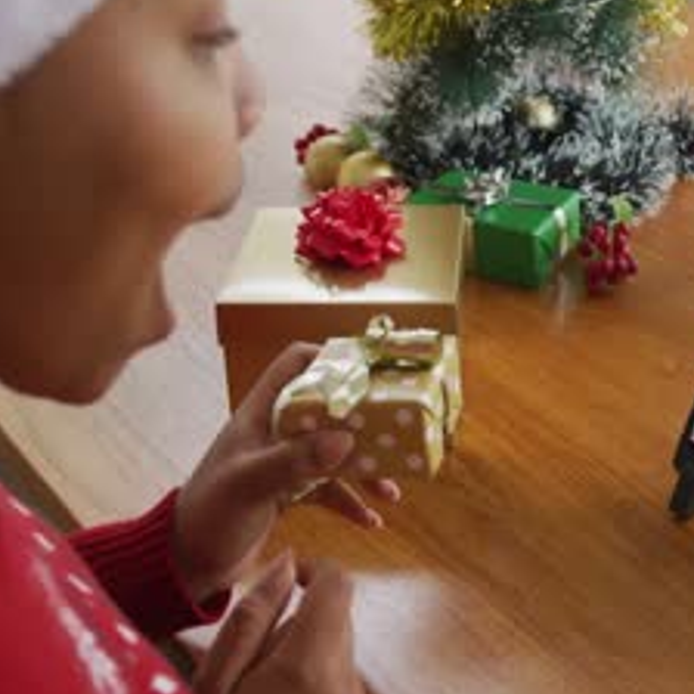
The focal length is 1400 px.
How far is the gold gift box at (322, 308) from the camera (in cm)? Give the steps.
Edges: (215, 307), (461, 307)
True size ≈ 15.8 cm
Apparent size = 461 - 215 = 246 px
Distance = focal length × true size / apparent size = 1400 × 15.8 / 246 = 89.9 cm
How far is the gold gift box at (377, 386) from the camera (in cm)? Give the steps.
Edges: (273, 403), (462, 403)
True size ≈ 10.1 cm
Apparent size = 462 - 273 = 189 px
Distance = focal length × true size / apparent size = 1400 × 10.1 / 189 = 74.8 cm
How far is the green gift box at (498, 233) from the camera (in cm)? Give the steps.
Edges: (408, 198), (582, 230)
True size ≈ 13.2 cm
Apparent size = √((582 - 408)² + (230 - 198)²) = 177 px
Distance = focal length × true size / apparent size = 1400 × 13.2 / 177 = 104.4 cm
